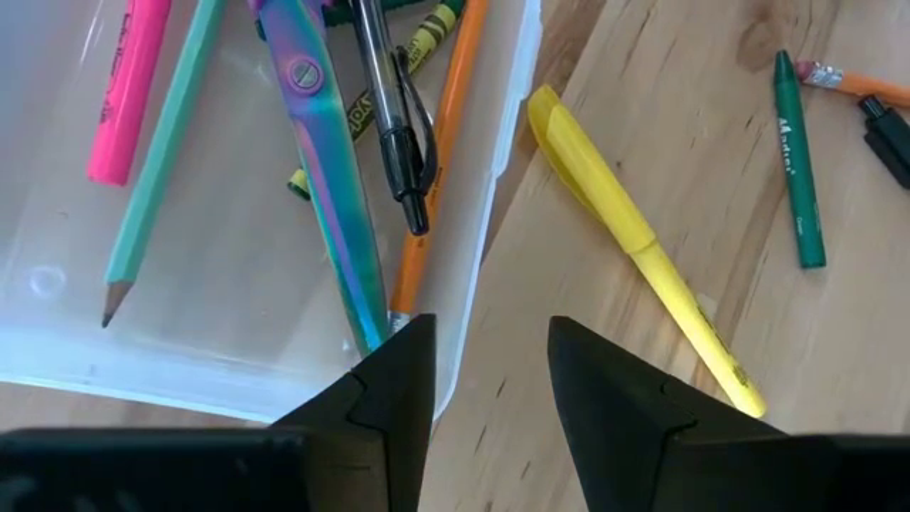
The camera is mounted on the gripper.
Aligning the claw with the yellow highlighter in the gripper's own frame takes 2.9 cm right and 3.4 cm up.
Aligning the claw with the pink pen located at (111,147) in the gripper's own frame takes 10.6 cm left and 4.2 cm up.
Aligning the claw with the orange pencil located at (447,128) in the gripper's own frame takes 1.4 cm left and 4.4 cm up.
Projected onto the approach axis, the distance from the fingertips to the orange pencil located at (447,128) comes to 6.0 cm.
